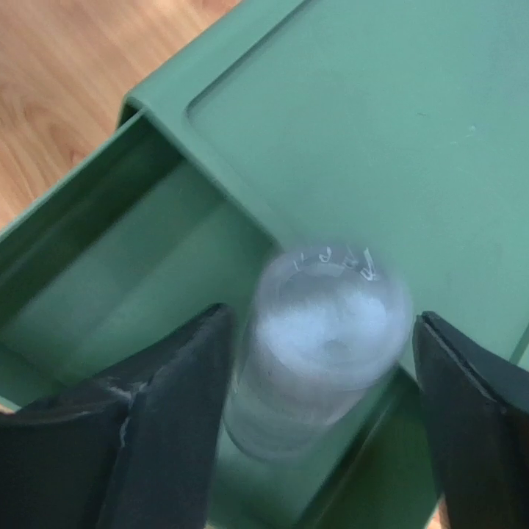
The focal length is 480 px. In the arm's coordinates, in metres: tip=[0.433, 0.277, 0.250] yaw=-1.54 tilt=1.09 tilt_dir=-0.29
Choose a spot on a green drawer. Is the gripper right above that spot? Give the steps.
Green drawer: at (416, 127)
Spot straight below the gripper: (324, 317)
Gap right in the image ~ 0.048 m
Gap up in the image ~ 0.076 m
Image right, in the arm's axes = (cos(yaw), sin(yaw)) = (cos(-1.54), sin(-1.54)) = (0.031, -1.000)
Image up, in the arm's axes = (-sin(yaw), cos(yaw)) = (1.000, 0.031)
Move = gap right * image right + gap up * image up = 0.048 * (0.031, -1.000) + 0.076 * (1.000, 0.031) = (0.077, -0.046) m
Goal = tip + move = (0.433, 0.277) + (0.077, -0.046) = (0.510, 0.231) m
Length of the move = sqrt(0.077**2 + (-0.046)**2) = 0.090 m
Lined up (within 0.02 m)? 0.090 >= 0.02, so no
